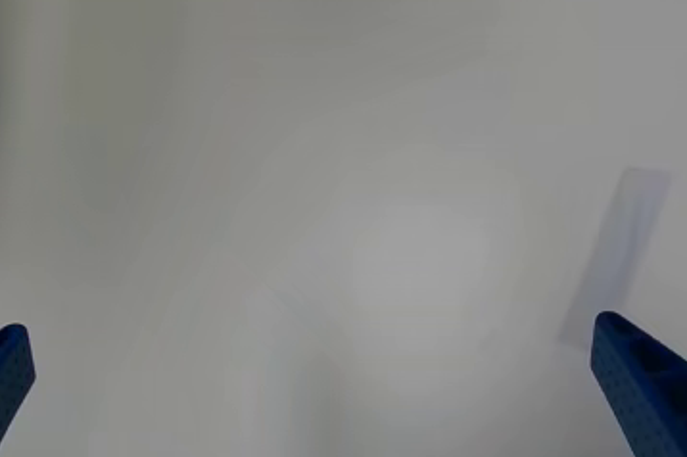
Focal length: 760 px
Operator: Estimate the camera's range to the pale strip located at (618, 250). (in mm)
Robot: 317
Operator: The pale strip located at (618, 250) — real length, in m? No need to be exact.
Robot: 0.08
